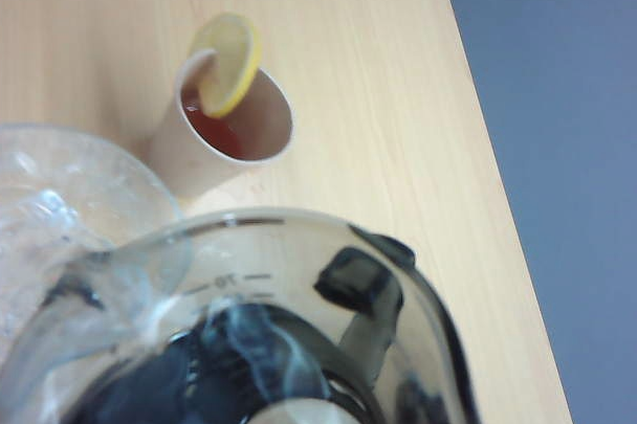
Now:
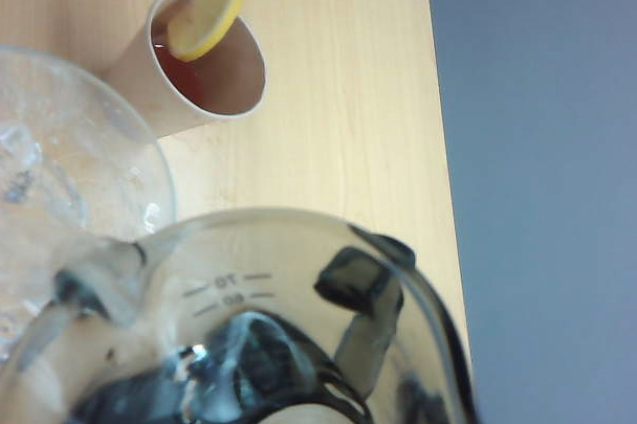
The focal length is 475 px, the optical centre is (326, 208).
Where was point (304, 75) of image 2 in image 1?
[337, 113]
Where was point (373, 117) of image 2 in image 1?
[413, 142]
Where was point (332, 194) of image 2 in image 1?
[381, 223]
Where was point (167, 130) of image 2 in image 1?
[209, 184]
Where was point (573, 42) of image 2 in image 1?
[611, 32]
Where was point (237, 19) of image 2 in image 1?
[259, 71]
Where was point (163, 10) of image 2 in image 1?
[192, 76]
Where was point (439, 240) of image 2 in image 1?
[504, 256]
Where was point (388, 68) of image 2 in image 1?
[422, 92]
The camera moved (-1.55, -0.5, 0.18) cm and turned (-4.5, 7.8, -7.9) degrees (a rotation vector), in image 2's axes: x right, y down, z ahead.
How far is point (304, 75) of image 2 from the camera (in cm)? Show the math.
Match in image 1: (337, 113)
Lens distortion: small
Without the rotation = (337, 113) rotated by (4.5, -7.8, 7.9) degrees = (288, 71)
Disparity in x = 288 - 304 = -16 px
Pixels from centre = 288 - 326 = -38 px
Depth = (focal length * move right - pixels from centre * move ahead) / disparity = (475 * (-1.55) - (-38) * 0.18) / (-16) = (-736.25 - (-6.84)) / (-16) = -729.41 / (-16) = 45.6 cm
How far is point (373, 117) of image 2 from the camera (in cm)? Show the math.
Match in image 1: (413, 142)
Lens distortion: small
Without the rotation = (413, 142) rotated by (4.5, -7.8, 7.9) degrees = (359, 113)
Disparity in x = 359 - 373 = -14 px
Pixels from centre = 359 - 326 = 33 px
Depth = (focal length * move right - pixels from centre * move ahead) / disparity = (475 * (-1.55) - 33 * 0.18) / (-14) = (-736.25 - 5.94) / (-14) = -742.19 / (-14) = 53.0 cm
